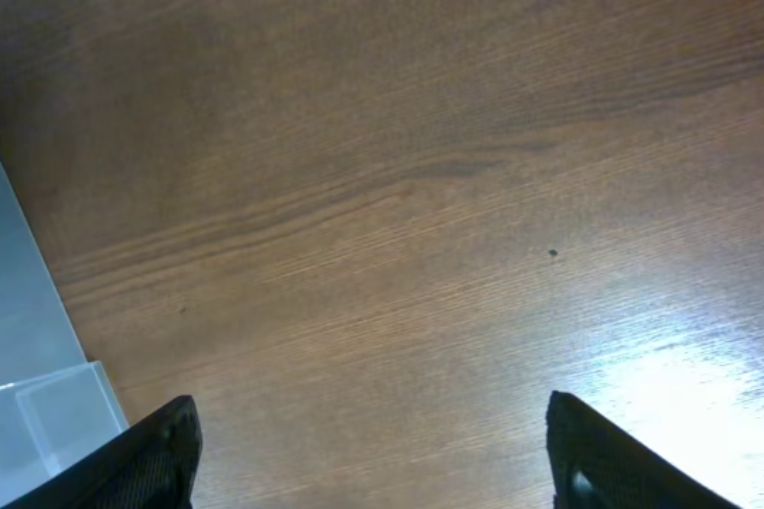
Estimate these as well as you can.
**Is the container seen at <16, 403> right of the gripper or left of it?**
Aligning the TCP with the container seen at <16, 403> requires a shift to the left.

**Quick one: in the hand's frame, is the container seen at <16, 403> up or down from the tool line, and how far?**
For the arm to point straight at the container seen at <16, 403>, its up/down shift in gripper coordinates is 0.179 m down.

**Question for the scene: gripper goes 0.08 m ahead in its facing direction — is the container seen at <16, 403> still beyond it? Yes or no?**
yes

